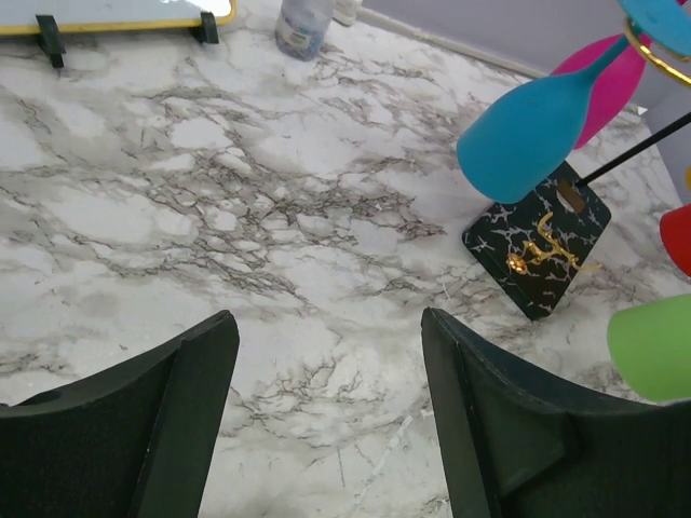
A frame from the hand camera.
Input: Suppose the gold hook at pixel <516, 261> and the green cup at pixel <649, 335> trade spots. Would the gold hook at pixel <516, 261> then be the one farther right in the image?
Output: yes
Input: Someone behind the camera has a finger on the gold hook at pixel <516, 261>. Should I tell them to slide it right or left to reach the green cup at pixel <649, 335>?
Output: right
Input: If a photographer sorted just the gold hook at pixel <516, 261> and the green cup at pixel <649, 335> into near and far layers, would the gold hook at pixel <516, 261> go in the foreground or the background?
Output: the background
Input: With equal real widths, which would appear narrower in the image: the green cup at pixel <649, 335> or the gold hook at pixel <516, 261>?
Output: the gold hook
